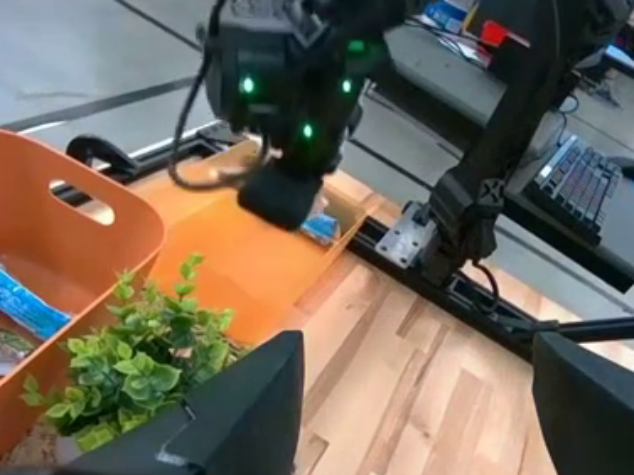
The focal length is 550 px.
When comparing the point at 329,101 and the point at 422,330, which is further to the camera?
the point at 422,330

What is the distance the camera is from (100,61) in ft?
8.65

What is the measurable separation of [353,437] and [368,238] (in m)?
0.30

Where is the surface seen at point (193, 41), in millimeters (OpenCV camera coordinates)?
(-688, -1105, 3194)

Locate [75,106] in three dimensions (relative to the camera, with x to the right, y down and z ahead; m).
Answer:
(-0.957, -0.519, 2.291)

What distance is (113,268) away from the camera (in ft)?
1.57

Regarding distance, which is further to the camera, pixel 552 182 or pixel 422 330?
pixel 552 182

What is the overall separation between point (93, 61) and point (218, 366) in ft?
8.63

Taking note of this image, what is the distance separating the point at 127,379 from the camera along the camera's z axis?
0.30 m

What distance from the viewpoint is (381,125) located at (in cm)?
323.7

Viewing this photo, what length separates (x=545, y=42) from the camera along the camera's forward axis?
53.0cm

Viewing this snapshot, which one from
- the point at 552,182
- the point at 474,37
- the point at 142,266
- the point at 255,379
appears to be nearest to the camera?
the point at 255,379

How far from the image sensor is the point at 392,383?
0.56 m

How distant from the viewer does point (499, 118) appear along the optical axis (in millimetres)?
588

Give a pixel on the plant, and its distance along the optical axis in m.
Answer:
(137, 356), 0.308 m

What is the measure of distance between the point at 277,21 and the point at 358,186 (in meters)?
0.47

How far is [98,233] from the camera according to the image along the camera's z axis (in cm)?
47.2

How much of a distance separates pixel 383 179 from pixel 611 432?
2.67 meters
